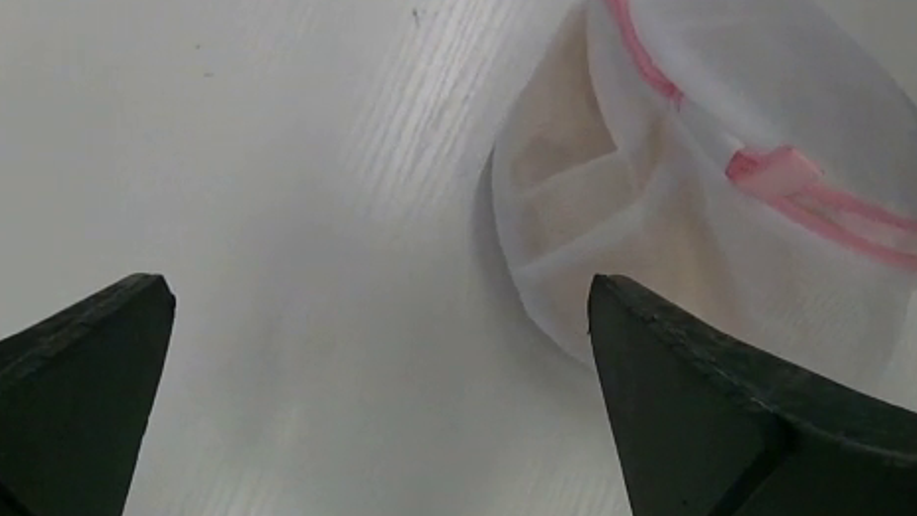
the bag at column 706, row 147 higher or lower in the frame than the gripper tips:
Higher
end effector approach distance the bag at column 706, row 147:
3.4 in
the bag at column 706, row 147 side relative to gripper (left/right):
Right
